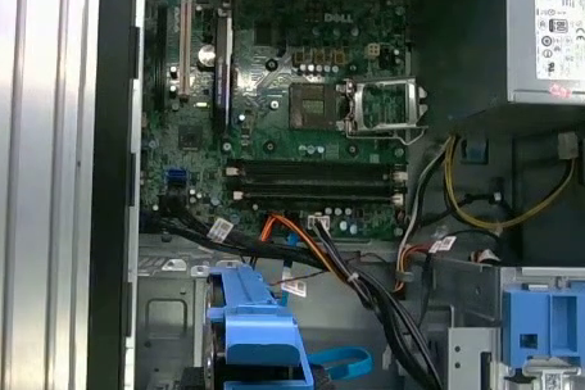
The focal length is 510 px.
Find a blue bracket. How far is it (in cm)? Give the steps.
Pixel: (577, 323)
Edges: (566, 289), (566, 359)
Size in the image = 359 − 289 = 70 px
Physical size ≈ 4.3 cm
Distance from the camera = focal length × physical size / size in the image = 510 × 4.3 / 70 = 31.3 cm
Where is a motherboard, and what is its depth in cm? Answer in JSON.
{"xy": [281, 100], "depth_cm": 46.1}
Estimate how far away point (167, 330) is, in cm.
46.1
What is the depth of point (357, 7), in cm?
46.7
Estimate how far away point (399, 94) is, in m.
0.47
